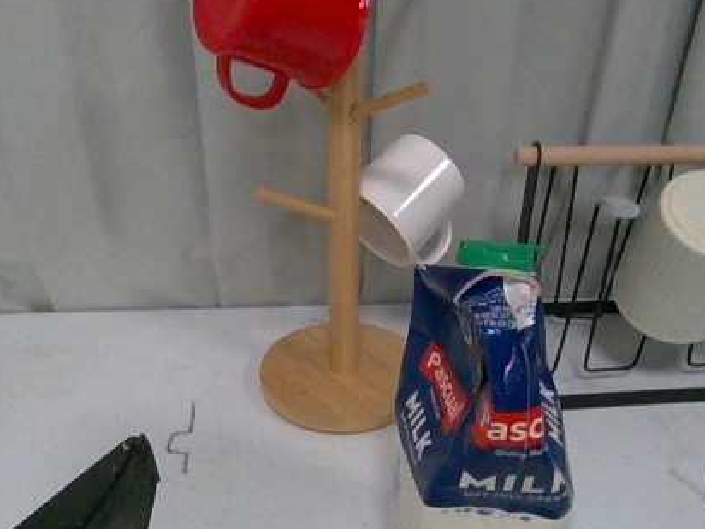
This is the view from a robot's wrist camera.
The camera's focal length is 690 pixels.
**Question:** Do the fingers need to come up or go down in the wrist cam's view to aim at the cup at (281, 5)?
(1) up (2) down
**Answer:** 1

**Question:** The cup at (281, 5): still ahead of the fingertips after they advance 40 cm in the direction they face?
(1) No (2) Yes
**Answer:** 1

**Question:** I'm aiming for the cup at (281, 5): left or right from here?
(1) right (2) left
**Answer:** 2

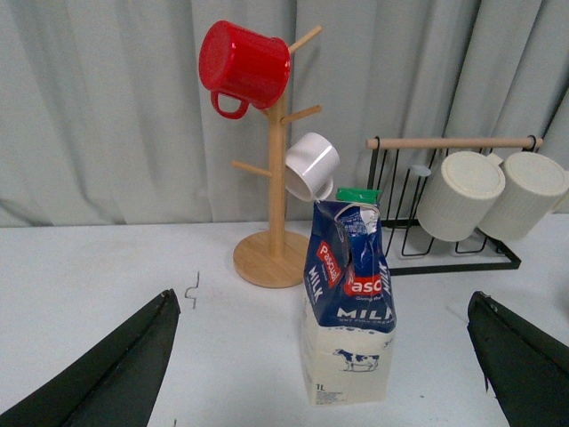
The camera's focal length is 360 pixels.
**Question:** Do the fingers need to come up or go down in the wrist cam's view to aim at the cup at (244, 64)?
(1) down (2) up
**Answer:** 2

**Question:** The cup at (244, 64): still ahead of the fingertips after they advance 10 cm in the direction they face?
(1) No (2) Yes
**Answer:** 2

**Question:** I'm aiming for the cup at (244, 64): left or right from here?
(1) right (2) left
**Answer:** 2

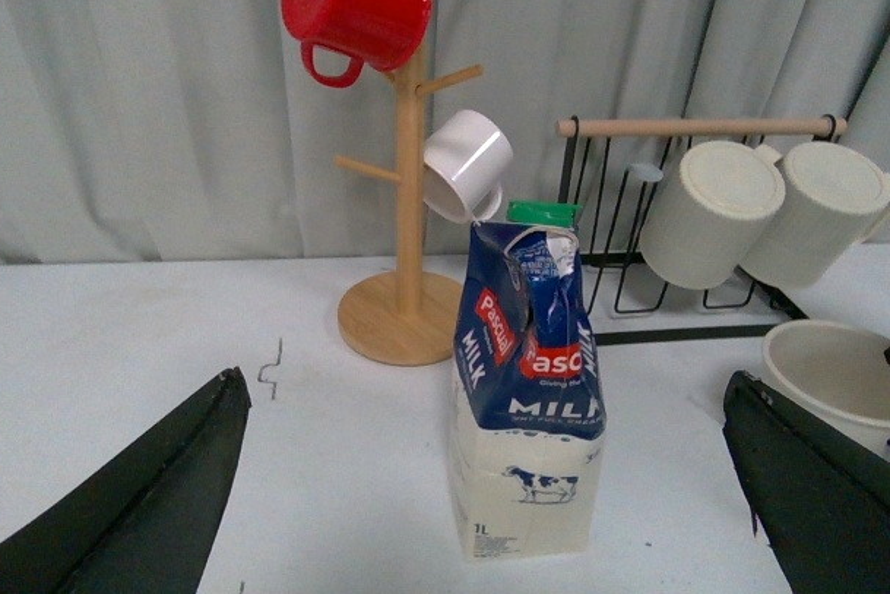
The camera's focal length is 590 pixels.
**Question:** Do the fingers need to come up or go down in the wrist cam's view to aim at the cup at (355, 0)?
(1) down (2) up
**Answer:** 2

**Question:** The cup at (355, 0): still ahead of the fingertips after they advance 60 cm in the direction they face?
(1) Yes (2) No
**Answer:** 2

**Question:** I'm aiming for the cup at (355, 0): left or right from here?
(1) left (2) right
**Answer:** 1

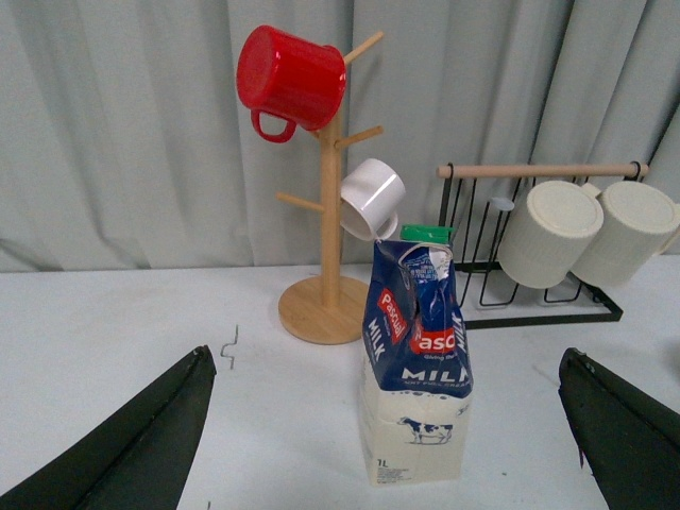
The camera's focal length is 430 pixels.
**Question:** Do the fingers need to come up or go down in the wrist cam's view to aim at the cup at (291, 79)?
(1) down (2) up
**Answer:** 2

**Question:** The cup at (291, 79): still ahead of the fingertips after they advance 10 cm in the direction they face?
(1) Yes (2) No
**Answer:** 1

**Question:** I'm aiming for the cup at (291, 79): left or right from here?
(1) left (2) right
**Answer:** 1

